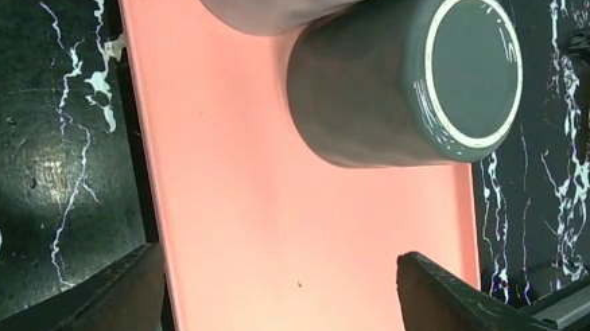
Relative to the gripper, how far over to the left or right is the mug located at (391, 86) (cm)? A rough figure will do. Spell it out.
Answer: Five centimetres to the right
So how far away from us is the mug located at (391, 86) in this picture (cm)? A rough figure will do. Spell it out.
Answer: Twenty-three centimetres
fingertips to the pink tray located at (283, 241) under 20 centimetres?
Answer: Yes
